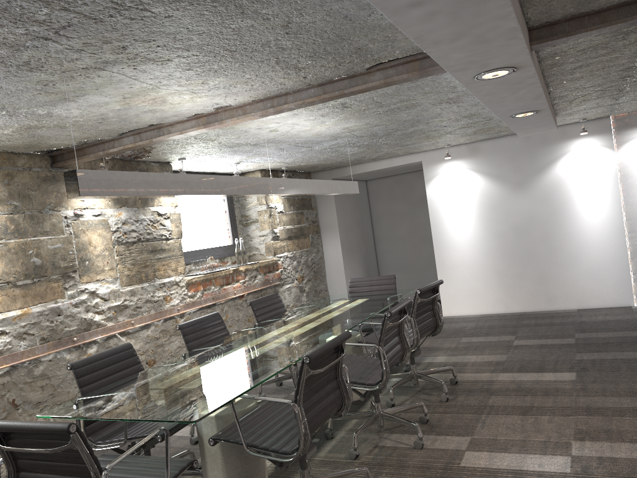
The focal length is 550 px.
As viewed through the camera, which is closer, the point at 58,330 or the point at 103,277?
the point at 58,330

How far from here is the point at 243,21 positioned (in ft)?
6.60

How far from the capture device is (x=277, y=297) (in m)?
4.97

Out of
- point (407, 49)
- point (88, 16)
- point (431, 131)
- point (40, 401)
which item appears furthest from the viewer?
point (431, 131)

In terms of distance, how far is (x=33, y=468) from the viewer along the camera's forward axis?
6.78ft

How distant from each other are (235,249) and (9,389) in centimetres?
330

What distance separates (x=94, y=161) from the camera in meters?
4.30

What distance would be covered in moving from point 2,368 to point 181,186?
1713mm

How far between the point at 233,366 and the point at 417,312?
5.44 ft

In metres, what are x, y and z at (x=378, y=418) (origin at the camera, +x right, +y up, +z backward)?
(0.38, -1.13, -3.47)

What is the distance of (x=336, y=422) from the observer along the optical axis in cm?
385

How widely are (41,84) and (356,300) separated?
3019 millimetres

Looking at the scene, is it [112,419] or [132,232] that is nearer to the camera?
[112,419]

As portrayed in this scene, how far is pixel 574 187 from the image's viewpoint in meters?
6.38

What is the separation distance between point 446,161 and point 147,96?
4852mm

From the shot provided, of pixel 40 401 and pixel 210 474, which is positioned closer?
pixel 210 474

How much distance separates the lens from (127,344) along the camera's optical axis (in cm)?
333

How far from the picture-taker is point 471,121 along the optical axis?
16.8 feet

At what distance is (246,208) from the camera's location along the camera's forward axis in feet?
22.0

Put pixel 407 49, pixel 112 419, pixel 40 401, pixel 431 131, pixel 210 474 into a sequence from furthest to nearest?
pixel 431 131 → pixel 40 401 → pixel 210 474 → pixel 407 49 → pixel 112 419

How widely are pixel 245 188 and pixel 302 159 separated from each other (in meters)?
2.92

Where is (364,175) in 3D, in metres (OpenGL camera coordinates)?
(0.66, 0.91, -7.91)

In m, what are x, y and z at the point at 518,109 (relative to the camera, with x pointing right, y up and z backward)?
(1.44, 0.93, -3.97)
